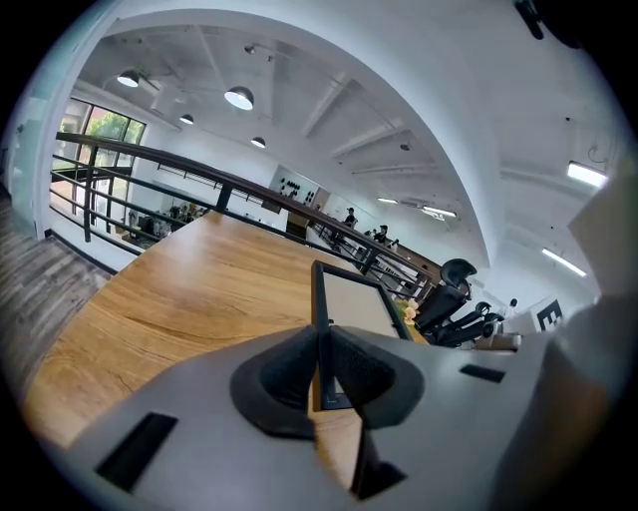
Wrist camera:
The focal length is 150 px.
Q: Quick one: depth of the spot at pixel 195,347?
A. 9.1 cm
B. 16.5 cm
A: B. 16.5 cm
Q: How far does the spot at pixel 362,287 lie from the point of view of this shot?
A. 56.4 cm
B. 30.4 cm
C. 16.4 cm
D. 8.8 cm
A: C. 16.4 cm
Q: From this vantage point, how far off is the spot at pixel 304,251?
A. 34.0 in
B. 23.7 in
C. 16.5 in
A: A. 34.0 in
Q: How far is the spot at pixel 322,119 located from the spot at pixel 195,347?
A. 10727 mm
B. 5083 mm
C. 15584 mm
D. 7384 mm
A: B. 5083 mm
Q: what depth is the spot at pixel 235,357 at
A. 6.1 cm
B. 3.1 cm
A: A. 6.1 cm
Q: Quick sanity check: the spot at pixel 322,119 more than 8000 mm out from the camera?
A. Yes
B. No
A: B. No
